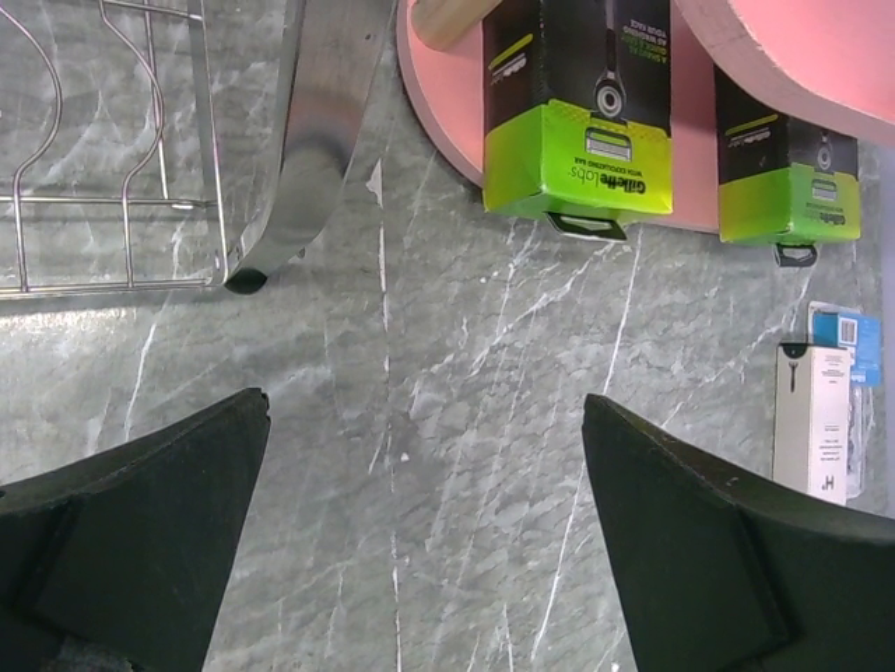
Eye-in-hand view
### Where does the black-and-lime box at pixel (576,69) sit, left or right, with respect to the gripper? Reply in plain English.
That's right.

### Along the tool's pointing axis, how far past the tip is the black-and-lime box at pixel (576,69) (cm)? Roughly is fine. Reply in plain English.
21 cm.

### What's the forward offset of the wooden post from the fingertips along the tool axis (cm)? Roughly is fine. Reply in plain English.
23 cm.

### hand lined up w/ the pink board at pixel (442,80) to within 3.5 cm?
Yes.

